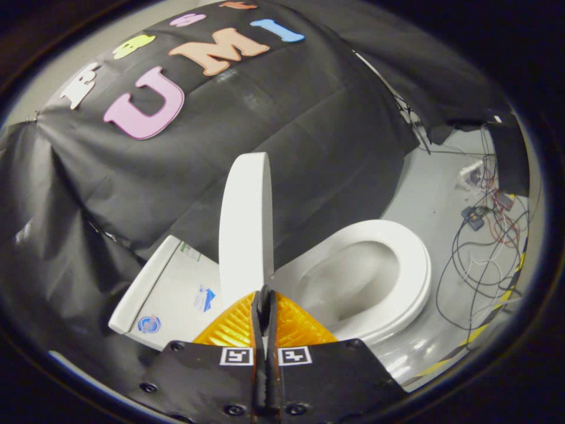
Q1. Estimate the extra distance from the camera to the spot at pixel (214, 301) compared with the white tank @ (169, 288). Use inches. Tell me briefly.
A1. 2.5 inches more distance.

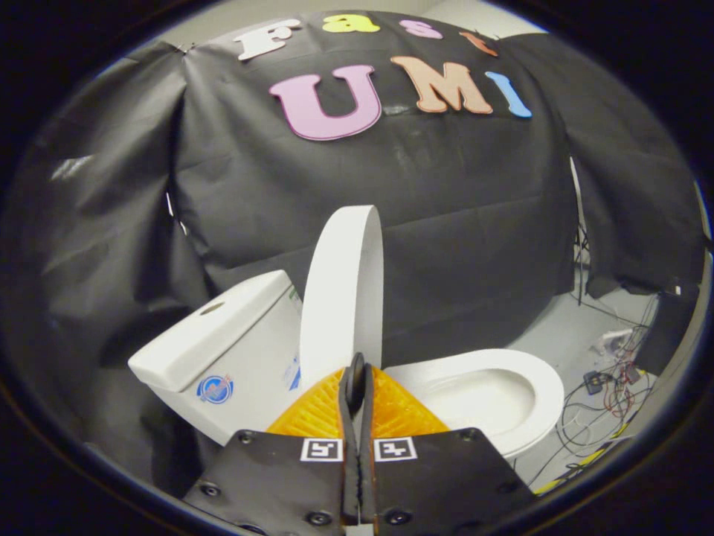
Q2. Estimate the extra distance from the camera to the spot at pixel (440, 133) compared with the white tank @ (226, 350). Use inches. Tell me briefly.
A2. 14.3 inches more distance.

